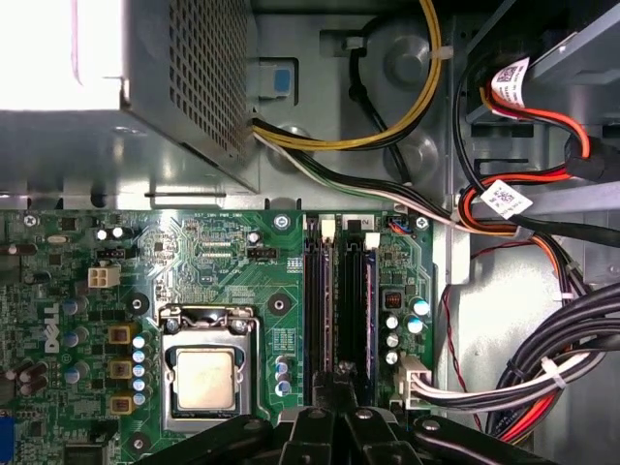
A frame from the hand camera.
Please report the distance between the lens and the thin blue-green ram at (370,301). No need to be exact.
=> 7 in
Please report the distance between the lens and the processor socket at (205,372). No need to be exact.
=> 8 in
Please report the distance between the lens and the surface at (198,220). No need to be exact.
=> 8 in
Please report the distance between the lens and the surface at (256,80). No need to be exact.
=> 8 in
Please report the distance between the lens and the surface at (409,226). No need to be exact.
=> 8 in
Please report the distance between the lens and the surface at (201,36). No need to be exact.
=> 4 in
